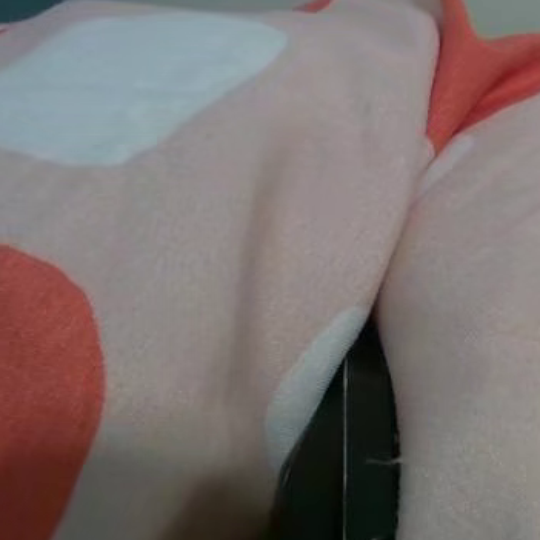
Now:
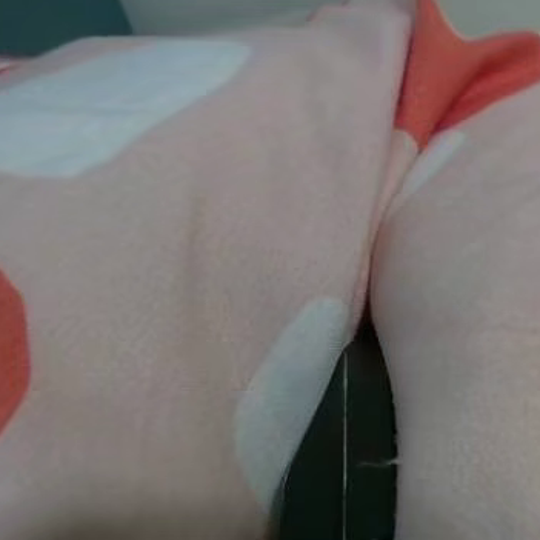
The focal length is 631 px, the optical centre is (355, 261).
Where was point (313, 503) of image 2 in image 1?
on the gripper
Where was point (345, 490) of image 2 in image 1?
on the gripper
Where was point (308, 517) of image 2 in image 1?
on the gripper
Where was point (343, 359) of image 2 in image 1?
on the gripper
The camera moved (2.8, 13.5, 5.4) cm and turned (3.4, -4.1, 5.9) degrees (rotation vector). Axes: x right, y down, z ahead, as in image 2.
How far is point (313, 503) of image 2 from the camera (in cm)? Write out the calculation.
Same point in image 1: it moves with the camera, so can't triangulate
Depth by eye ≈ 6.8 cm
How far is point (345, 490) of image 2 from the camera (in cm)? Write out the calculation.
Same point in image 1: it moves with the camera, so can't triangulate
Depth by eye ≈ 6.8 cm
